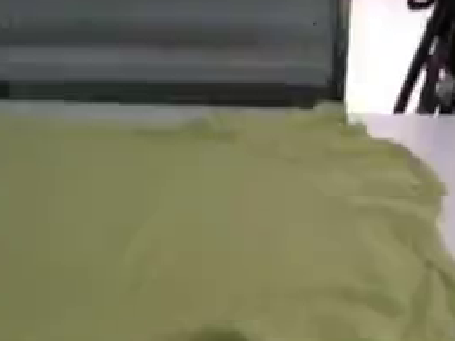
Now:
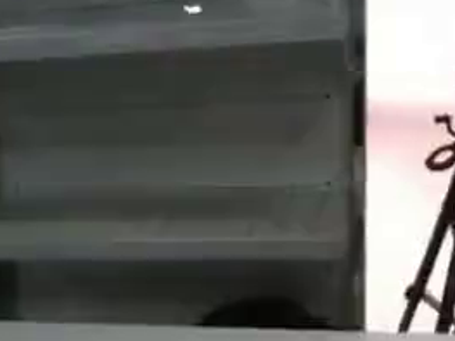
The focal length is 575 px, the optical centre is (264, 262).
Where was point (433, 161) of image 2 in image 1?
[414, 0]
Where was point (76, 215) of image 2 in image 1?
[74, 44]
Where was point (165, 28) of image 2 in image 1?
out of view
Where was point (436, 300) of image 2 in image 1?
hidden
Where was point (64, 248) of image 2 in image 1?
[69, 71]
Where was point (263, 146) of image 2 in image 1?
out of view
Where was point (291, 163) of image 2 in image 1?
[279, 0]
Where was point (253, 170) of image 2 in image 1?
[243, 6]
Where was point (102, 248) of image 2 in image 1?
[105, 72]
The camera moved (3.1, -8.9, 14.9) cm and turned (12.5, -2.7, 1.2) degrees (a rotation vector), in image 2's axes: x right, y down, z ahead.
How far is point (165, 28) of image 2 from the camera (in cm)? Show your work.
Same point in image 1: out of view, so can't triangulate
Depth ≈ 93.3 cm
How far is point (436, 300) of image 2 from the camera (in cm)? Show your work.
Same point in image 1: hidden, so can't triangulate
Depth ≈ 134.8 cm
